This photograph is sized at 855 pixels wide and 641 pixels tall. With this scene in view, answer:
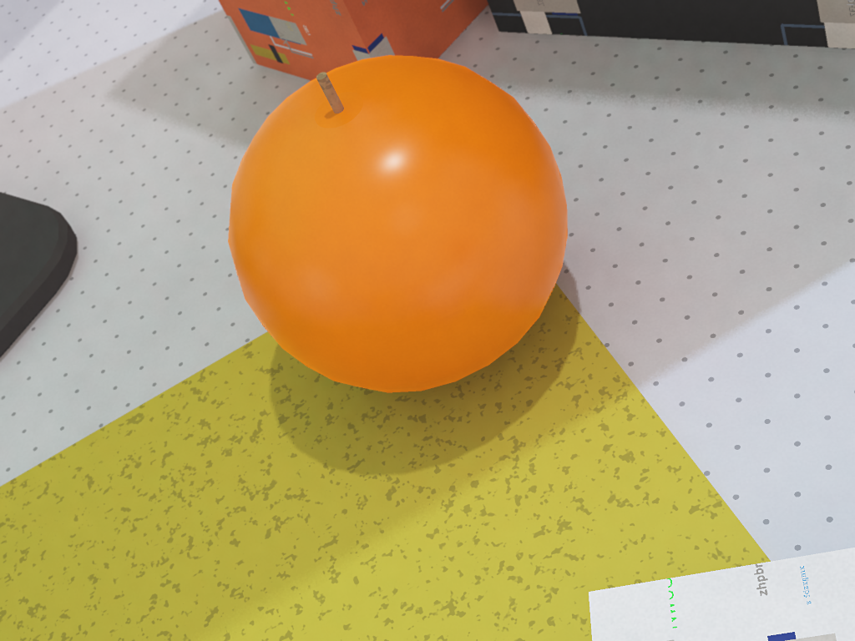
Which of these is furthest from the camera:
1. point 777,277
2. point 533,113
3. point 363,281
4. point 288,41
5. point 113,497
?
point 288,41

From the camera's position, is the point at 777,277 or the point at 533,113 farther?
the point at 533,113

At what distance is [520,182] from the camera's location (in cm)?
30.6

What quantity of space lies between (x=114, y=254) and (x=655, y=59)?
17.9 centimetres

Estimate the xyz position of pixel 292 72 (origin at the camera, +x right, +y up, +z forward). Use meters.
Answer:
(-0.046, 0.084, 0.461)

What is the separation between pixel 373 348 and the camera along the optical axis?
0.307 meters

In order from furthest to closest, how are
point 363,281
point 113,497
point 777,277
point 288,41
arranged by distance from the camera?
point 288,41 > point 113,497 > point 777,277 > point 363,281

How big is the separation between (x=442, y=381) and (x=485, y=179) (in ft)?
0.173

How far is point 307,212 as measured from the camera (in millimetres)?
300

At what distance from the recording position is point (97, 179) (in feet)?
1.523

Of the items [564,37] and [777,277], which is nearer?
[777,277]

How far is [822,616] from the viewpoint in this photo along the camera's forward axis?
248 mm

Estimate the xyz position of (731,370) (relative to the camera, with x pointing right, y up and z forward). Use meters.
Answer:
(0.072, -0.012, 0.322)

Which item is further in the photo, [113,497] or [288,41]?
[288,41]

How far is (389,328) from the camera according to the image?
30.3cm

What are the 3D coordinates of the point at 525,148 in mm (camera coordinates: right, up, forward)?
(22, 39, 311)

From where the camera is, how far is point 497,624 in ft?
0.979

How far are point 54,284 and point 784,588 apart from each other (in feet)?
0.853

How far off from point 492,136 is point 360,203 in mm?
35

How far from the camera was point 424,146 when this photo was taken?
0.298 m

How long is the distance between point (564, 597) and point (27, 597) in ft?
0.472

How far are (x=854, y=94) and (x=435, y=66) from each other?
4.84 inches

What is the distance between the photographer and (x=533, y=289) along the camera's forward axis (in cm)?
31.5
